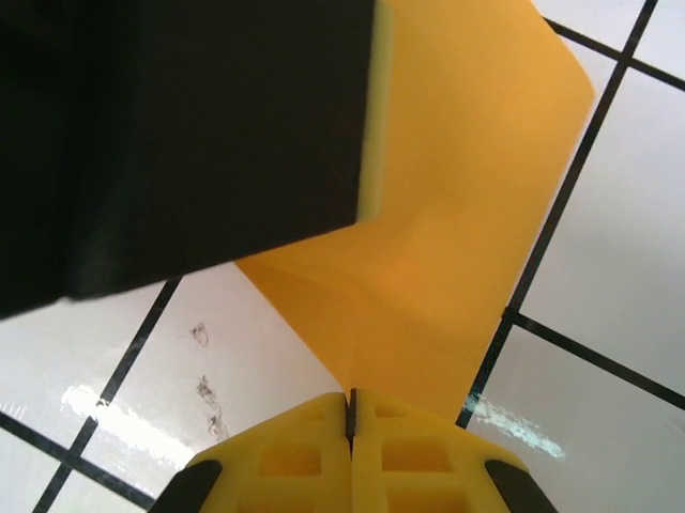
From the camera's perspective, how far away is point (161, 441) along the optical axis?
0.127m

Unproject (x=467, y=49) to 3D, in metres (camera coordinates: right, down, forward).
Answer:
(0.043, -0.072, 0.143)

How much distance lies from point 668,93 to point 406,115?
0.095 meters

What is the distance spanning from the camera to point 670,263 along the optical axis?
0.136 m

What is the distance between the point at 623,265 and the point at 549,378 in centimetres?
4.5

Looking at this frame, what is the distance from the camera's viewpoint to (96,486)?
124 mm

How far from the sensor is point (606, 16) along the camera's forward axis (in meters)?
0.149

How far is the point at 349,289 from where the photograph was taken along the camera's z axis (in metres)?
0.132

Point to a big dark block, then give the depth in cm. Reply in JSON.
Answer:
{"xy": [181, 128], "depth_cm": 4.1}

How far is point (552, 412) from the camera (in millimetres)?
129

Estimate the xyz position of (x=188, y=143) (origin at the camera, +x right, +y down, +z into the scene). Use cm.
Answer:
(-1.5, -1.2, 4.2)

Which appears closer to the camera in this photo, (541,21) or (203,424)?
(203,424)

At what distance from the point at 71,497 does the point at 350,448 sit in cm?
10.7

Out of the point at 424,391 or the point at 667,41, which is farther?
the point at 667,41

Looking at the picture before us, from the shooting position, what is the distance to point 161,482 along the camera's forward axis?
0.409 feet

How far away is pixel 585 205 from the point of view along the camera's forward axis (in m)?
0.139
